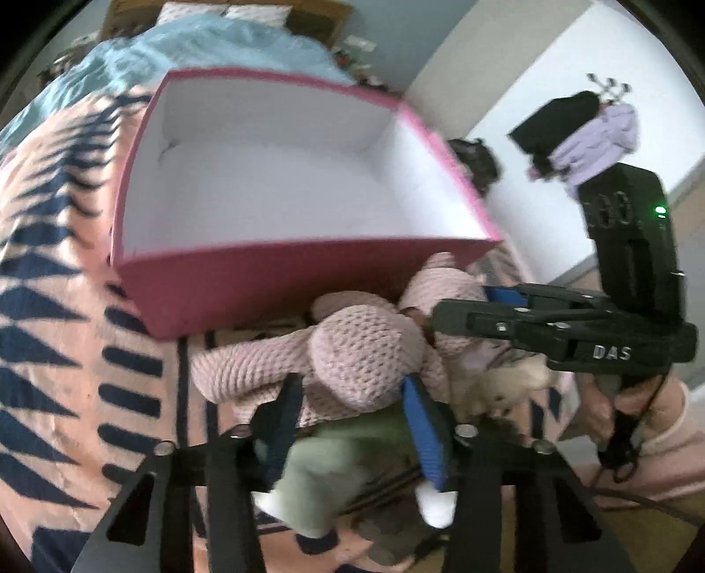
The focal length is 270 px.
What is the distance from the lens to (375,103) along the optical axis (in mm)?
275

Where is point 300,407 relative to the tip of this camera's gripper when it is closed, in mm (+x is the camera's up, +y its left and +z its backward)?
(-5, 22, 27)

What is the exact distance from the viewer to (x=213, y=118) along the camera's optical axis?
216 mm

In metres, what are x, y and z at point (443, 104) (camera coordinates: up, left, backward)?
(1.593, -0.691, -1.571)

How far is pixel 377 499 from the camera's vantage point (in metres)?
0.178

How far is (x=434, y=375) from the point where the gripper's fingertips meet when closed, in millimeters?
43

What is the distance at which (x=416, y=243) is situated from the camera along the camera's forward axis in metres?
0.170

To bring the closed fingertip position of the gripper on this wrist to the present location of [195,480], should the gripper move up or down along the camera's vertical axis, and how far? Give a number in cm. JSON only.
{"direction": "down", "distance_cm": 1.7}

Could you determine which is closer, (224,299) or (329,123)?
(224,299)

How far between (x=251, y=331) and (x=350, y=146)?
30.2cm

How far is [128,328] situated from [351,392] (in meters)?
0.170

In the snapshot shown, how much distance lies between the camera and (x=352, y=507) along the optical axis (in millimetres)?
167

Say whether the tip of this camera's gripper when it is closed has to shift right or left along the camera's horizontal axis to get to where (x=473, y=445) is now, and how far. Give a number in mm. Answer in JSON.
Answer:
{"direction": "right", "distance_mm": 35}

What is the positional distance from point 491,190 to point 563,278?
72.7cm

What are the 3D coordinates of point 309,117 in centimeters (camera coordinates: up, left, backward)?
(23.7, 5.5, -26.9)

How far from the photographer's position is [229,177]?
0.241m

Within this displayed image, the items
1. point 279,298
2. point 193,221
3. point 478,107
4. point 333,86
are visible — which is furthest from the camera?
point 478,107

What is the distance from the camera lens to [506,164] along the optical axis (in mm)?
1341

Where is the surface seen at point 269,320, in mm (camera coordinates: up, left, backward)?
(-8, 67, -209)

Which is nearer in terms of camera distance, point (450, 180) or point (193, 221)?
point (193, 221)

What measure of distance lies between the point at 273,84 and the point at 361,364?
0.972 ft

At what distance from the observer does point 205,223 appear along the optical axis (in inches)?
8.30

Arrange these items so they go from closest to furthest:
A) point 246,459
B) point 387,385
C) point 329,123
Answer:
point 246,459 < point 387,385 < point 329,123

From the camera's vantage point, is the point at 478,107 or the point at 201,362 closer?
the point at 201,362

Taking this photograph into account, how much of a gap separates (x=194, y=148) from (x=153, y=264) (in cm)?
24.5

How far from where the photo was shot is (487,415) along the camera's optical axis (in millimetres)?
208

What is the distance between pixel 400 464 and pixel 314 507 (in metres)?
0.101
